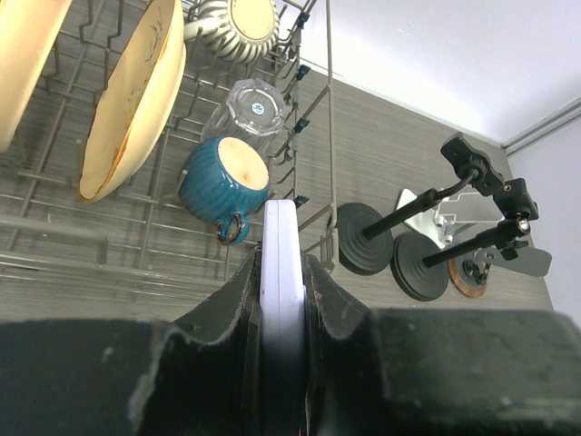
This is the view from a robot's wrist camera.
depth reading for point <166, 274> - 0.382 m
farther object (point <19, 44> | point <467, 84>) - Point <467, 84>
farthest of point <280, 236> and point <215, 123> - Point <215, 123>
